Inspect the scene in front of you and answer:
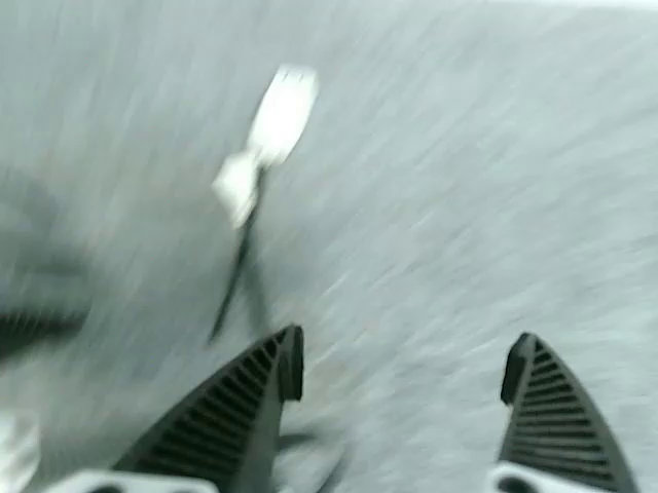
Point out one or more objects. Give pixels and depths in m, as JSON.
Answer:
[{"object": "socket", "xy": [284, 113], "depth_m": 0.348}]

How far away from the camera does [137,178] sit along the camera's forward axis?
0.339 m

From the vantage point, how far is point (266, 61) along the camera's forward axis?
0.366 m

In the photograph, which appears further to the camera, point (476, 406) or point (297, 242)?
point (297, 242)

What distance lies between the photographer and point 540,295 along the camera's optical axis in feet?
0.938

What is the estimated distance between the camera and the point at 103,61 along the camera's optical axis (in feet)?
1.248

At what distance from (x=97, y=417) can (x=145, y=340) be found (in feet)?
0.171

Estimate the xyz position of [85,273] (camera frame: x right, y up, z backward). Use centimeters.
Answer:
(-17.3, -1.8, -31.6)

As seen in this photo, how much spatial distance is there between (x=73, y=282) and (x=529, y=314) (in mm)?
298

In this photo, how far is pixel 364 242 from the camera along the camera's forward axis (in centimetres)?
30.8

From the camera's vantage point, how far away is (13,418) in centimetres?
28.7

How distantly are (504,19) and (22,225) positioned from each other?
39.2cm

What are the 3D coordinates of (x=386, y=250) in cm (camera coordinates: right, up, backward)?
(3.0, -0.2, -30.5)

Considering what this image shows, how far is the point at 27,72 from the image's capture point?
38.5 centimetres

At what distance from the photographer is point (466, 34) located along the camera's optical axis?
1.175 ft

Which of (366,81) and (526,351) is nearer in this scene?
(526,351)

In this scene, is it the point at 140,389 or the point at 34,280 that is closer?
the point at 140,389

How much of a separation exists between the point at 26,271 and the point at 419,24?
1.121ft
